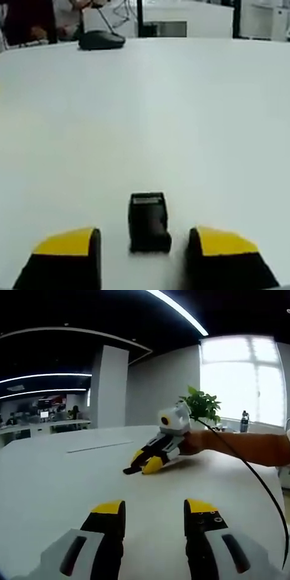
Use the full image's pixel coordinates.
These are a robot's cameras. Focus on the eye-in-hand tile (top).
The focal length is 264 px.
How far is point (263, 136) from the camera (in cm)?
21.4
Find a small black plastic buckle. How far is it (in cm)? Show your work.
Pixel: (150, 222)
Edges: (128, 223), (167, 223)
Span in pixels = 167 − 128 = 39 px
Real span ≈ 1.9 cm
Depth = focal length × real span ÷ span in pixels = 264 × 1.9 ÷ 39 = 12.9 cm
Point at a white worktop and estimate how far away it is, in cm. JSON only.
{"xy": [273, 145], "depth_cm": 20.1}
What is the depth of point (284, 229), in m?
0.124
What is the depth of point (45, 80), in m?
0.360
